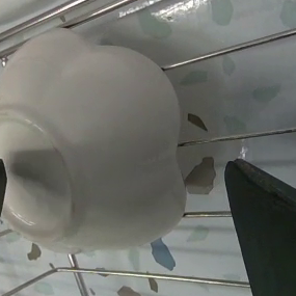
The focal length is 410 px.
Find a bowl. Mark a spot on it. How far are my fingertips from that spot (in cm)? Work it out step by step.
Where the fingertips would meet: pixel (113, 168), depth ~ 14.9 cm
Bowl: pixel (88, 140), depth ~ 13.4 cm
Ahead = object depth - fingertip depth = 13.4 - 14.9 = -1.5 cm
Right of the fingertips ~ -0.8 cm
Down from the fingertips ~ -1.1 cm
Straight-line distance = sqrt(ahead**2 + right**2 + down**2) = sqrt((-1.5)**2 + (-0.8)**2 + (-1.1)**2) = 2.0 cm
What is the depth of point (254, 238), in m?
0.12
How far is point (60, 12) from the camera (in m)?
0.20
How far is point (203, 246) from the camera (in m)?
0.20
